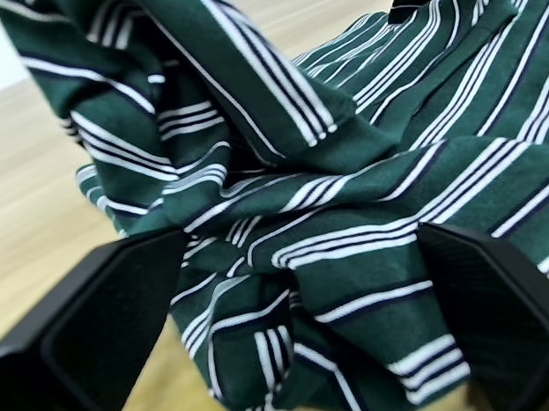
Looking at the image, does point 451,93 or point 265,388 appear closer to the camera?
point 265,388

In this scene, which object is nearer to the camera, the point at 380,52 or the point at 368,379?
the point at 368,379

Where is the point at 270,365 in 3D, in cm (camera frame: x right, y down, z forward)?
(-0.1, 4.6, 7.5)

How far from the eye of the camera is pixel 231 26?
91 mm

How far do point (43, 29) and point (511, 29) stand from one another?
0.250 metres

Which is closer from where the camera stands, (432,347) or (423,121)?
(432,347)

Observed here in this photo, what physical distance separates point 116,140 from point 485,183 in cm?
12.0

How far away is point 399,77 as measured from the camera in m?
0.179

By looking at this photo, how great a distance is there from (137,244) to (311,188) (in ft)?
0.180

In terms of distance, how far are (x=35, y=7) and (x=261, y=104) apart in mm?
72

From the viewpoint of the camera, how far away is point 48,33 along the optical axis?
0.076 m

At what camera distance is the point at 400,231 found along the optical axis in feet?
0.272

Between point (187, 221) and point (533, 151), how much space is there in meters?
0.117

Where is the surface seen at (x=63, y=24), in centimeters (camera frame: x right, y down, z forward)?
(-5.7, -4.9, 7.6)

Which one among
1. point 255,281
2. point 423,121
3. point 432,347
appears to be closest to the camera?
point 432,347

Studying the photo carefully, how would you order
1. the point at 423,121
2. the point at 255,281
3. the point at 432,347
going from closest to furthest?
the point at 432,347, the point at 255,281, the point at 423,121

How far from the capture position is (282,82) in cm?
8.4

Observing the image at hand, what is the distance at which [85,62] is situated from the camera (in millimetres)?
79

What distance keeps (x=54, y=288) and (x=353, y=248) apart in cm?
7.4

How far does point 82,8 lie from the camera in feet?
0.225

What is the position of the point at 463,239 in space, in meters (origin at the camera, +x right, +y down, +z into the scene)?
(0.048, 0.009, 0.066)

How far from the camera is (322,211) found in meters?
0.091

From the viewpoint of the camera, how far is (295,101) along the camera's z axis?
0.090m
